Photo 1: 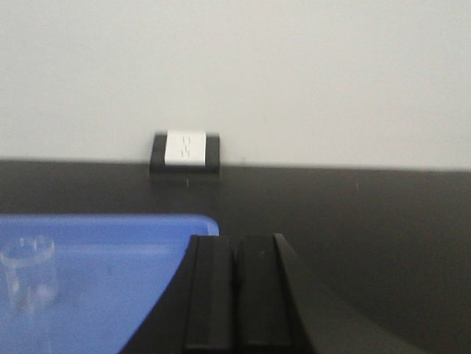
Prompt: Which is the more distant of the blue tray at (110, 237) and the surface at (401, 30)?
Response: The surface at (401, 30) is the farther one.

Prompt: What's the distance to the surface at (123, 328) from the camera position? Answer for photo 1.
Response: Close to 361 mm.

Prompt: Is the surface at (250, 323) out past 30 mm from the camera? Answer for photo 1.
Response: yes

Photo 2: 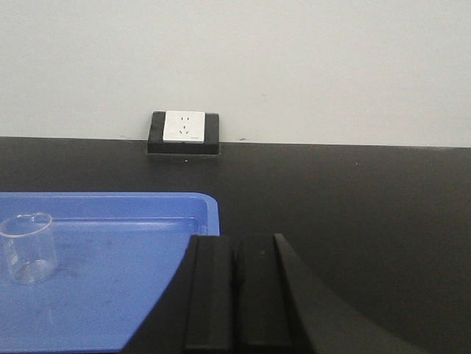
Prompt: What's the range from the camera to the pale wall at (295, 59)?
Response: Its depth is about 794 mm.

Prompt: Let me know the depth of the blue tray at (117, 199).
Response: About 499 mm.

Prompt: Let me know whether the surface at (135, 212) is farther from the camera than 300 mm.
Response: yes

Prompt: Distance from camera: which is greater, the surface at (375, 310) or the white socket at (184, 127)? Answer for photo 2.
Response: My answer is the white socket at (184, 127).

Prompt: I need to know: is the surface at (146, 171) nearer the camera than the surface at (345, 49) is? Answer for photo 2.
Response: yes

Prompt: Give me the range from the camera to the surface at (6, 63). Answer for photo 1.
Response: It's 777 mm away.

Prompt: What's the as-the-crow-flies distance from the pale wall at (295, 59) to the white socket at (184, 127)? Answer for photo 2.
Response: Just about 281 mm.

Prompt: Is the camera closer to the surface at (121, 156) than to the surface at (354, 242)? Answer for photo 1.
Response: no

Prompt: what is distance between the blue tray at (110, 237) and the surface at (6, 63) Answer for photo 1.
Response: I get 527 mm.

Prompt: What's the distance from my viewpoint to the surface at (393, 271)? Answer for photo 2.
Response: Looks like 428 mm.

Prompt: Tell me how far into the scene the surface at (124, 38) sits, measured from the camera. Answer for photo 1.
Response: Estimated at 768 mm.

